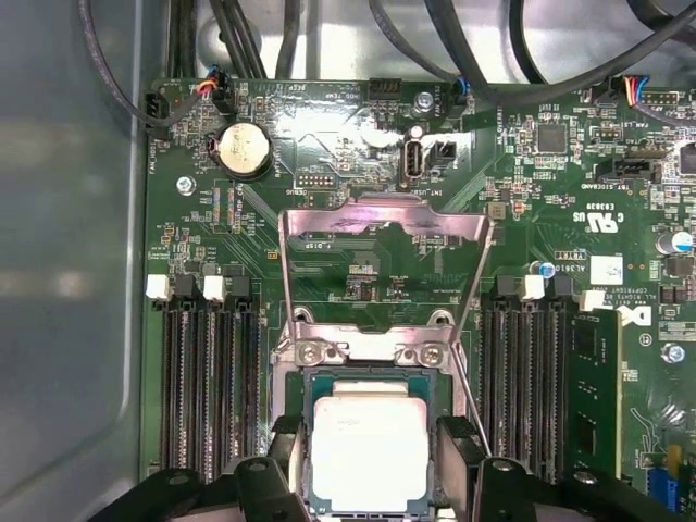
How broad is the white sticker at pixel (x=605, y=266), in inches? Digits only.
0.5

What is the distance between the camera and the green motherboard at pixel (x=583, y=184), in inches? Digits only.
6.9

